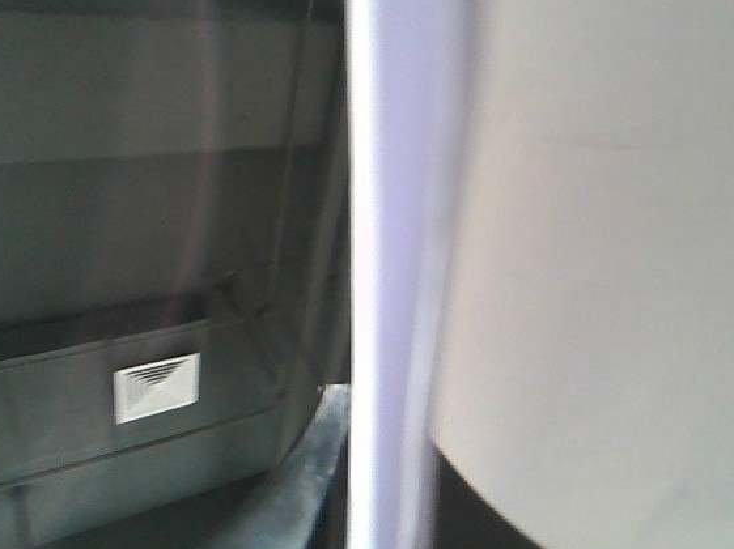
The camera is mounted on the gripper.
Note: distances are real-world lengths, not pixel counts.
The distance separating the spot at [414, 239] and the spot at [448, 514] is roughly 5.3 in.
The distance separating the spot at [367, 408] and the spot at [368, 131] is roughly 1.7 in.
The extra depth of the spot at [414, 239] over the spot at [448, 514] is 5.1 in.
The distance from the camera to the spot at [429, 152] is 8.6 in.
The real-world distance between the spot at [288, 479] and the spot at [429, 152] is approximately 6.1 in.
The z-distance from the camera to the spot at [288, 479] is 3.3 in.
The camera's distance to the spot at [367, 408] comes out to 4.1 in.
